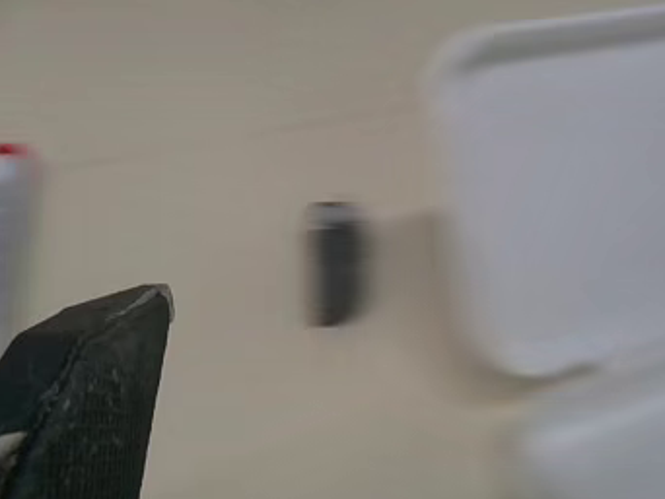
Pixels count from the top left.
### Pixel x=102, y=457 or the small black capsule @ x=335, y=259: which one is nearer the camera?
Pixel x=102, y=457

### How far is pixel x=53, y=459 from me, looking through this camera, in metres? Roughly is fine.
Roughly 0.07 m

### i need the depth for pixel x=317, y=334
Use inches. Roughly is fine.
Roughly 9 in

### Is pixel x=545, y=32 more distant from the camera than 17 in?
No

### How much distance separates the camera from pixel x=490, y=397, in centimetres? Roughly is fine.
Roughly 21 cm

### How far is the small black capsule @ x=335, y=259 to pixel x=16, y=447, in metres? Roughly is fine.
Roughly 0.16 m

